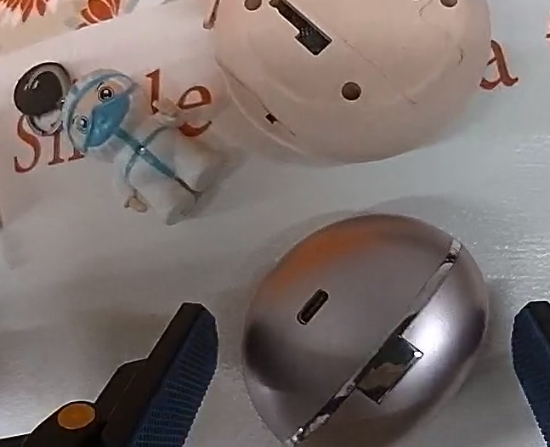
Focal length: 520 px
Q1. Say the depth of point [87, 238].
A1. About 16.2 centimeters.

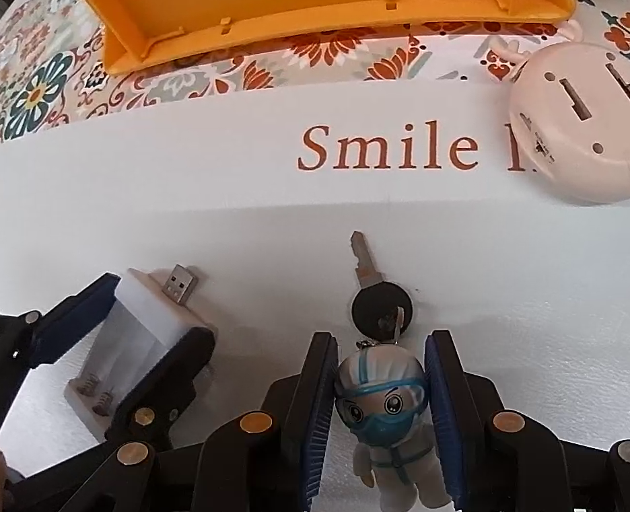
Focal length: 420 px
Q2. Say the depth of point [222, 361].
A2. About 16.6 centimeters.

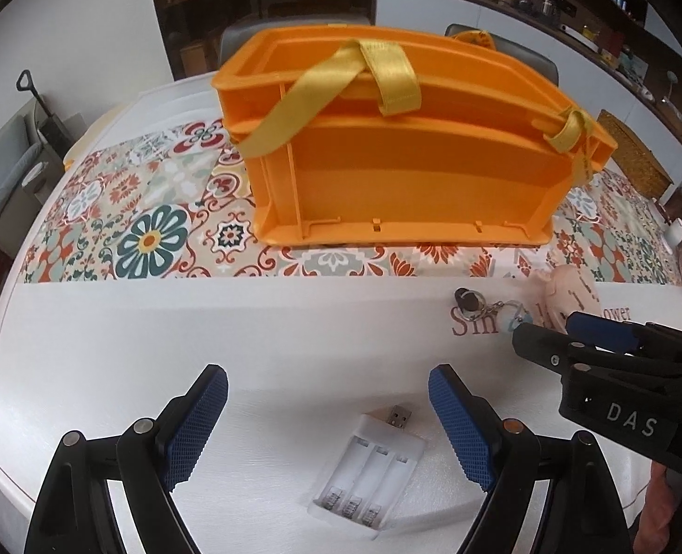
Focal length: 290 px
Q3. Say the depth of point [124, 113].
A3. About 43.8 centimeters.

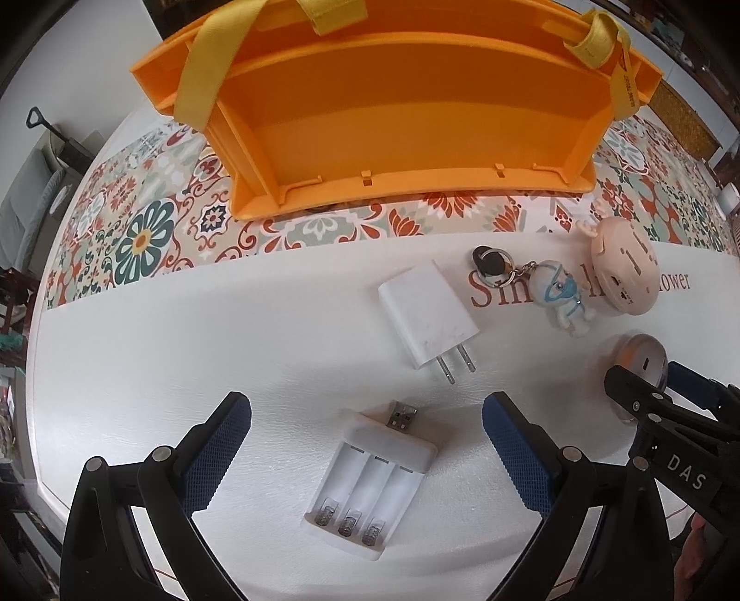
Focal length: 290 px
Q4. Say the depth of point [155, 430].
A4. About 15.1 centimeters.

